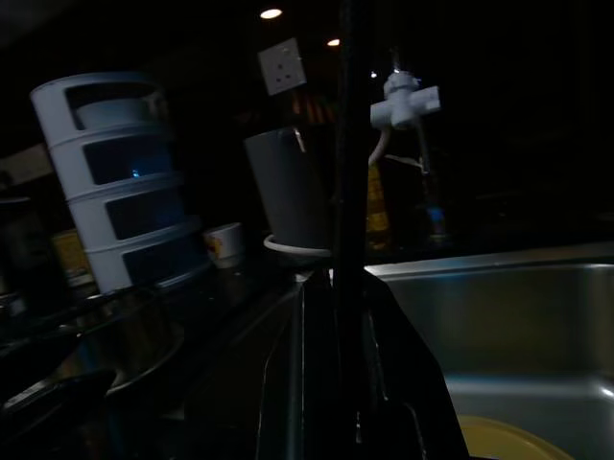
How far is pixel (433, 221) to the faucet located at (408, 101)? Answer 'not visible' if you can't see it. 22.5 centimetres
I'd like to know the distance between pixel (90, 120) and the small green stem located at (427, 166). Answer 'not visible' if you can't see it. not visible
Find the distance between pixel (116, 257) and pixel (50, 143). 22.6 centimetres
